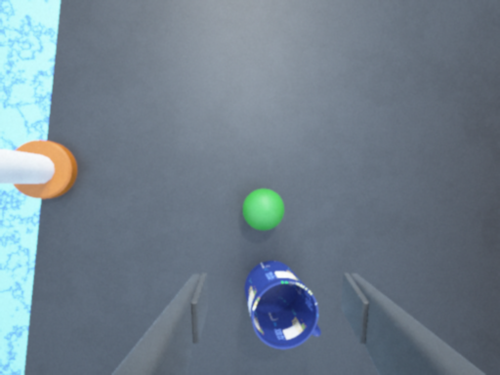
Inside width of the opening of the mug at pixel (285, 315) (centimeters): 8.9
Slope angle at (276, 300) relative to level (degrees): 0
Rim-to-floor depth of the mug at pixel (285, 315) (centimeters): 9.9
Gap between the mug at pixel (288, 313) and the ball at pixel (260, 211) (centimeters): 6.2
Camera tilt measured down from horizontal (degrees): 83
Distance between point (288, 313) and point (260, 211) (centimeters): 18.9
